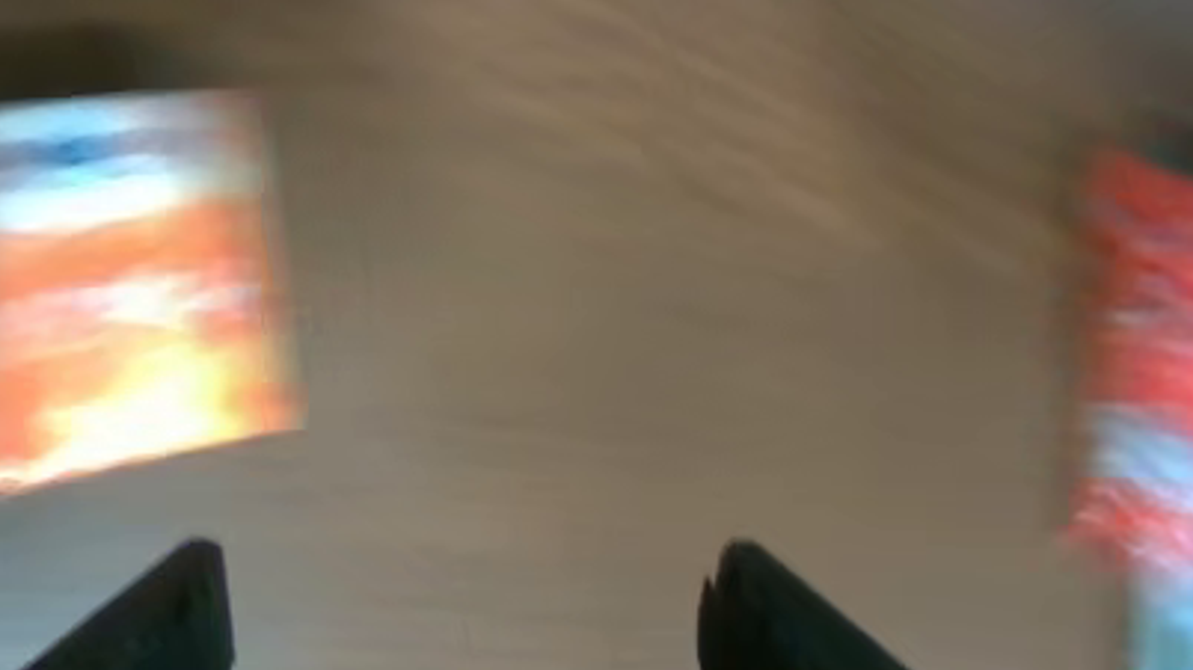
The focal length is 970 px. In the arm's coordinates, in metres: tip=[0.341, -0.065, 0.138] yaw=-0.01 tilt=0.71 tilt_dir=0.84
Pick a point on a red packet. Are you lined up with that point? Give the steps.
Red packet: at (72, 206)
Spot straight below the gripper: (166, 441)
Error right in the image ≈ -0.019 m
Error up in the image ≈ 0.048 m
Image right, in the arm's axes = (cos(yaw), sin(yaw)) = (cos(-0.01), sin(-0.01)) = (1.000, -0.010)
Image up, in the arm's axes = (-sin(yaw), cos(yaw)) = (0.010, 1.000)
Move = error right * image right + error up * image up = -0.019 * (1.000, -0.010) + 0.048 * (0.010, 1.000) = (-0.019, 0.048) m
Goal = tip + move = (0.341, -0.065) + (-0.019, 0.048) = (0.322, -0.017) m
Length of the move = sqrt((-0.019)^2 + 0.048^2) = 0.052 m
Lined up (within 0.02 m)? 0.052 >= 0.02, so no
